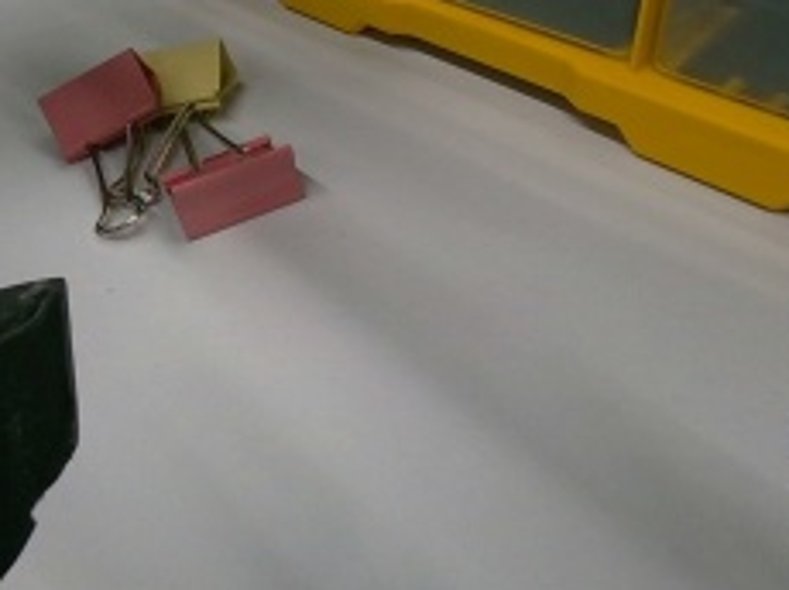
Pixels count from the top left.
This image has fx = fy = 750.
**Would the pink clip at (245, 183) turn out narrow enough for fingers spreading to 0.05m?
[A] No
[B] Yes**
B

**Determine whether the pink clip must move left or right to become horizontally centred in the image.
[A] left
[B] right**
B

